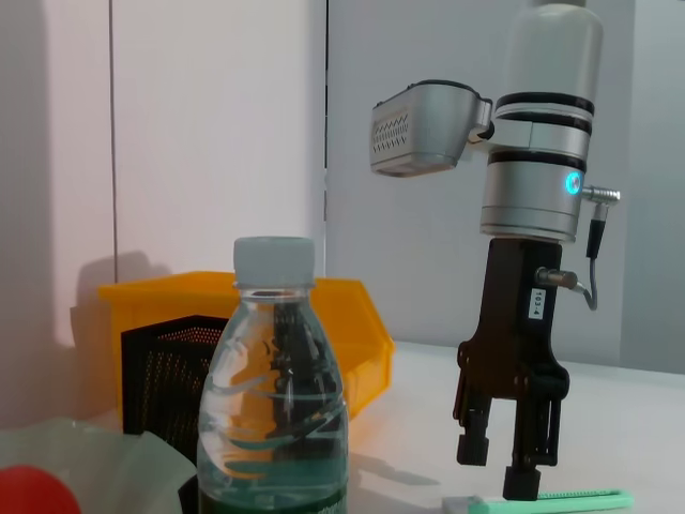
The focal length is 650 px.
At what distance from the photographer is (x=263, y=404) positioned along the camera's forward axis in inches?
9.12

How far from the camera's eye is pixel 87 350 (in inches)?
23.01

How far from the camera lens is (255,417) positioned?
231 mm

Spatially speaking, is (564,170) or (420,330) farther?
(420,330)

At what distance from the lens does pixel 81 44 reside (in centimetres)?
56.5

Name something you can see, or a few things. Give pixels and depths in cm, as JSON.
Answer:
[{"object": "knife", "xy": [557, 499], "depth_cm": 41.2}]

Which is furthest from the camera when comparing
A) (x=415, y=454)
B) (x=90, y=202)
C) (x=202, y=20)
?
(x=202, y=20)

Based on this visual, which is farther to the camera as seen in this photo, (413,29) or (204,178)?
(413,29)

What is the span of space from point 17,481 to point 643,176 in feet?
8.111

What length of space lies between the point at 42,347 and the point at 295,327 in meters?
0.379

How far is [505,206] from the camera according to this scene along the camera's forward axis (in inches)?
15.07

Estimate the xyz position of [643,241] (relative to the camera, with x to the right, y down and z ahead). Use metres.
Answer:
(1.129, -0.067, 2.406)

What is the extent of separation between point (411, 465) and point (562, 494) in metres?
0.109

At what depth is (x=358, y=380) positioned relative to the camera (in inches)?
20.19

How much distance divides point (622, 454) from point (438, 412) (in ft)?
0.522

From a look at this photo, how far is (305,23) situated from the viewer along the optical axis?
2.957 ft

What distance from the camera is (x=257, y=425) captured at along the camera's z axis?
231mm

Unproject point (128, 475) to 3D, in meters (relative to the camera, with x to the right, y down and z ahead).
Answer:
(-0.114, 0.120, 0.365)
